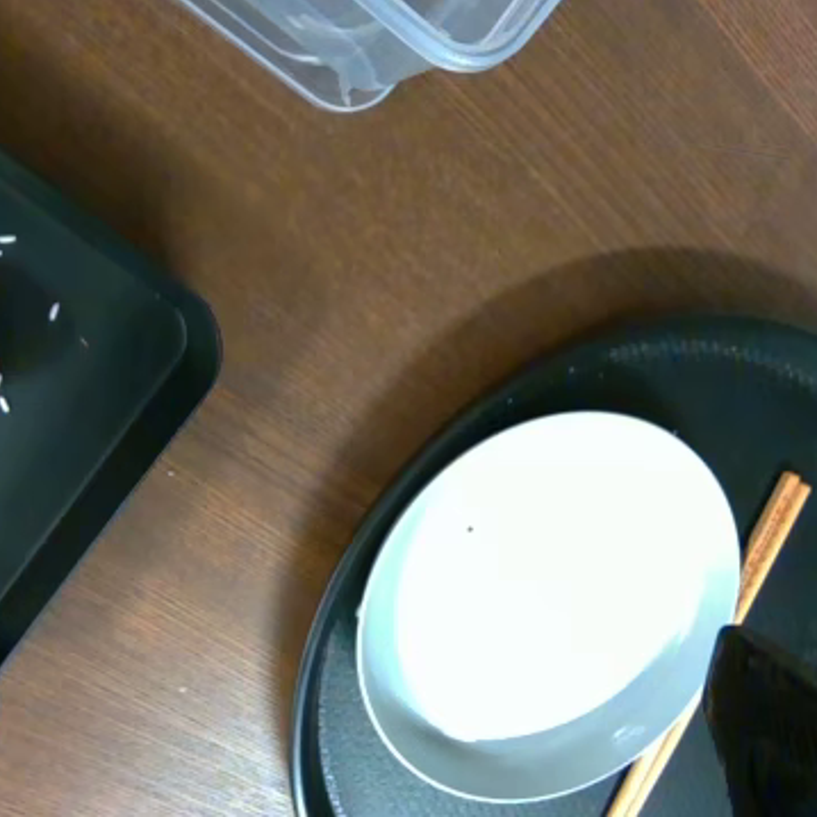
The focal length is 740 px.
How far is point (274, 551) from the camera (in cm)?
31.0
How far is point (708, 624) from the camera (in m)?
0.357
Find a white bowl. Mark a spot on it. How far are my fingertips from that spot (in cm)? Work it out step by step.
Where the fingertips would meet: at (347, 671), depth ~ 9.5 cm
White bowl: at (551, 590), depth ~ 34.3 cm
Forward = object depth - fingertip depth = 34.3 - 9.5 = 24.8 cm
Right of the fingertips ~ 9.2 cm
Down from the fingertips ~ 5.0 cm
Total distance = sqrt(forward**2 + right**2 + down**2) = sqrt(24.8**2 + 9.2**2 + 5.0**2) = 26.9 cm
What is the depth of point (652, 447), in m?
0.329
